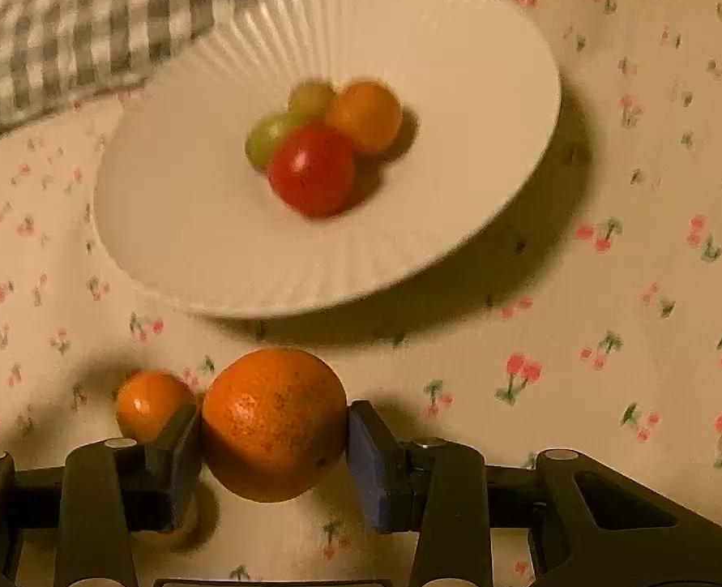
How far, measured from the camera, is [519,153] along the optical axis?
211 millimetres

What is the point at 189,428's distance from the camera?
12.1 cm

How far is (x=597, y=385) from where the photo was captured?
19.3 cm

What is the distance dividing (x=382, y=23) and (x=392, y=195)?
0.354 ft

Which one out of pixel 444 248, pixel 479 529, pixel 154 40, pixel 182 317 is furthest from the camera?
pixel 154 40

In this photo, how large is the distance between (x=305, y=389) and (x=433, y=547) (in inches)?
2.63

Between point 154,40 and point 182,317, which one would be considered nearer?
point 182,317

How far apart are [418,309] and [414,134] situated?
0.297 ft

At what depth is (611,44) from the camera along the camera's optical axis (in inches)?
11.06

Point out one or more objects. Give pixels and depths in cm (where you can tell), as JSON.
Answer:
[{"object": "small orange fruit", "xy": [153, 403]}, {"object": "plate", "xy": [477, 67], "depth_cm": 26.0}]

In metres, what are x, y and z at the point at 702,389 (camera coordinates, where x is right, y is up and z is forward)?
(0.117, -0.033, 0.181)

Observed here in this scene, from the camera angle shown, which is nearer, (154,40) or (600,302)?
(600,302)

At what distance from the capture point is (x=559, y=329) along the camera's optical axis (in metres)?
0.21

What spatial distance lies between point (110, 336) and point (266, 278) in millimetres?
92

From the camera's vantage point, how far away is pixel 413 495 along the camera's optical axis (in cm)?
9.7

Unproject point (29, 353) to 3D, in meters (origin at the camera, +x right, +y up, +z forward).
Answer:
(-0.163, -0.031, 0.267)

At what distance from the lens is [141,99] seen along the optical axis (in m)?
0.30

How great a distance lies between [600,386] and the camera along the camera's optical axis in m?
0.19
